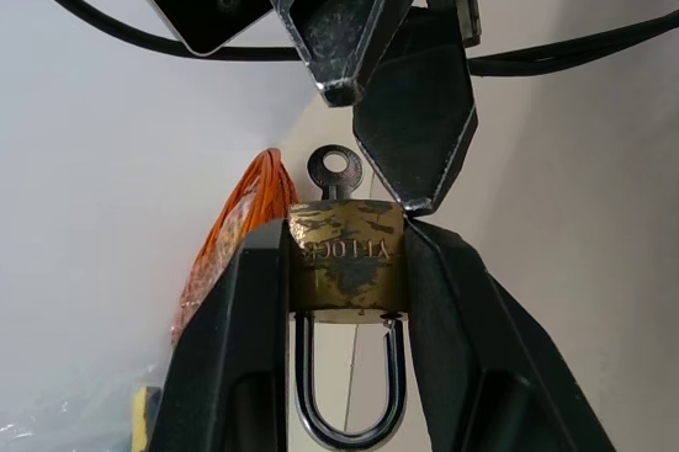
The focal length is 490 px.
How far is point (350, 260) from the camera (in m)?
0.091
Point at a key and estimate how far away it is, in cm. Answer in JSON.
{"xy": [335, 175], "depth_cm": 10.5}
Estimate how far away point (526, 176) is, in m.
0.252
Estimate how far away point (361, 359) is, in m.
0.328
